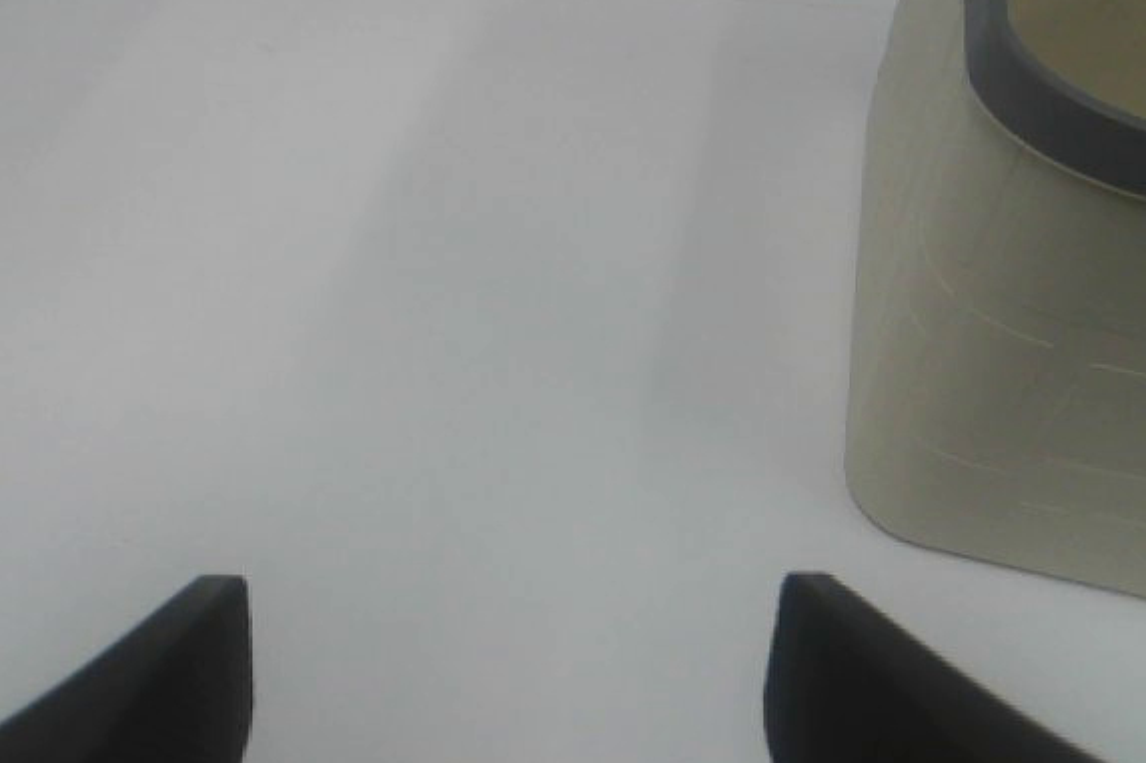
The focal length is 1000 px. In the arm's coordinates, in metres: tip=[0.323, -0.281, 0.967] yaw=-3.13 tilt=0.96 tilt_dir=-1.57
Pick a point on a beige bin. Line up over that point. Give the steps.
Beige bin: pixel (1002, 341)
Spot straight below the gripper: below the image
Gap right in the image ≈ 0.158 m
Gap up in the image ≈ 0.144 m
Image right, in the arm's axes = (cos(yaw), sin(yaw)) = (cos(-3.13), sin(-3.13)) = (-1.000, -0.012)
Image up, in the arm's axes = (-sin(yaw), cos(yaw)) = (0.012, -1.000)
Move = gap right × image right + gap up × image up = 0.158 × (-1.000, -0.012) + 0.144 × (0.012, -1.000) = (-0.156, -0.146) m
Target = tip + move = (0.323, -0.281) + (-0.156, -0.146) = (0.167, -0.427) m
Distance to move = √((-0.156)² + (-0.146)²) = 0.214 m
Already lined up (within 0.02 m)? 0.214 ≥ 0.02, so no
